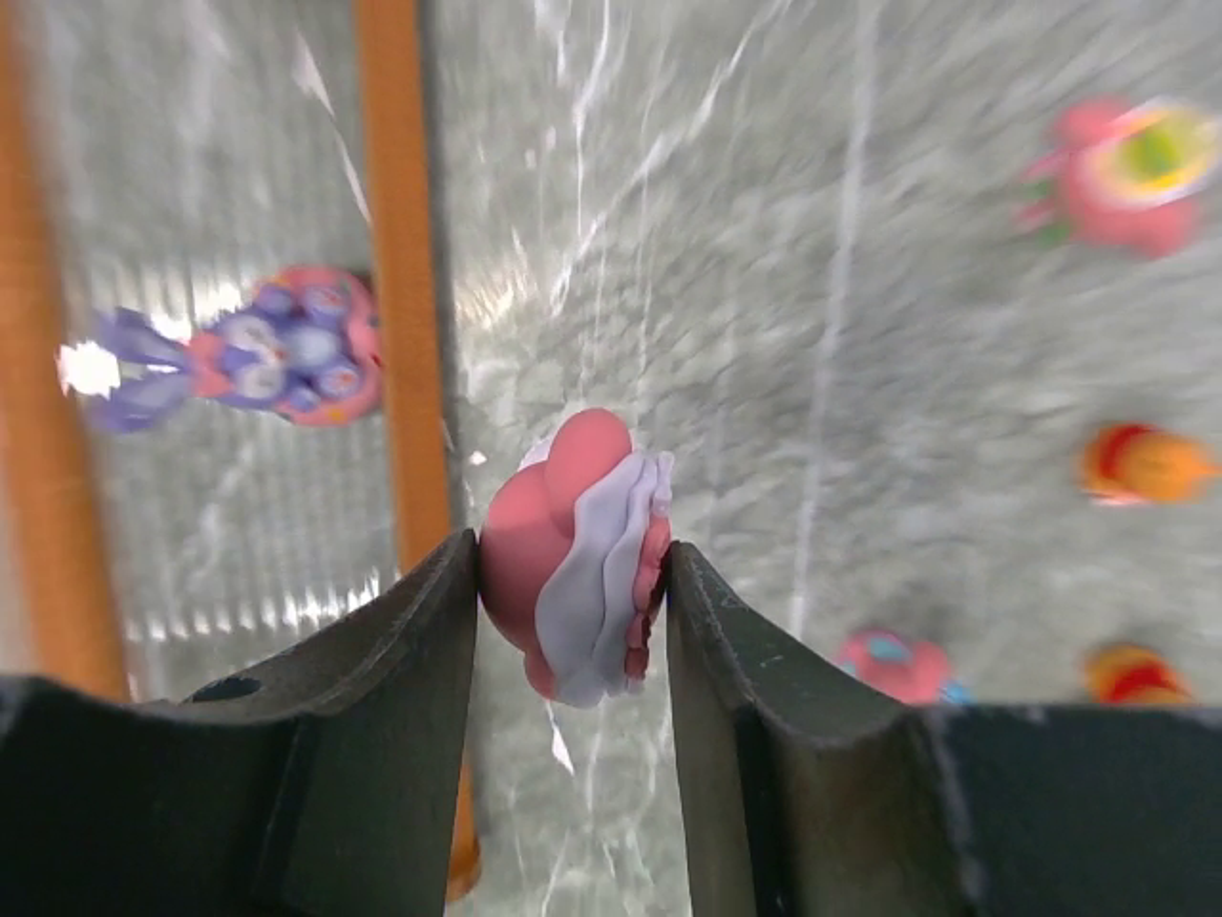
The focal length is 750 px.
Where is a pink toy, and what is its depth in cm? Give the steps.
Location: (575, 539)
Endpoints: (550, 698), (594, 409)
Size in pixels = √((594 - 550)² + (698 - 409)²) = 292 px
True size ≈ 5.3 cm
Depth = focal length × true size / size in pixels = 750 × 5.3 / 292 = 13.6 cm
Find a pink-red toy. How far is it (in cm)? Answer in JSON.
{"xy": [1117, 182], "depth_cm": 23.4}
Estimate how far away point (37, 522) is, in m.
0.159
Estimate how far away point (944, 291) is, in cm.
29.5
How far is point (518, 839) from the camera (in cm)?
35.3
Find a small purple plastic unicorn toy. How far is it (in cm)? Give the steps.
Location: (294, 354)
Endpoints: (113, 353), (376, 344)
Size in pixels = √((376 - 113)² + (353 - 344)²) = 263 px
True size ≈ 8.6 cm
Depth = focal length × true size / size in pixels = 750 × 8.6 / 263 = 24.5 cm
